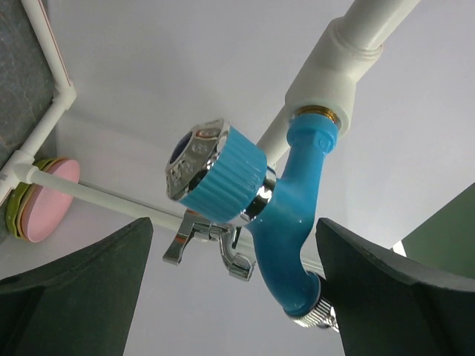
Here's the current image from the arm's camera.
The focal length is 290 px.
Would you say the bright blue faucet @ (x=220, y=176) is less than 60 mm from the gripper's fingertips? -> Yes
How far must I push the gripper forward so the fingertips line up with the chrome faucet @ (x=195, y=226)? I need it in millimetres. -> 68 mm
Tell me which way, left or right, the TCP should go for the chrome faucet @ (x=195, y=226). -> Left
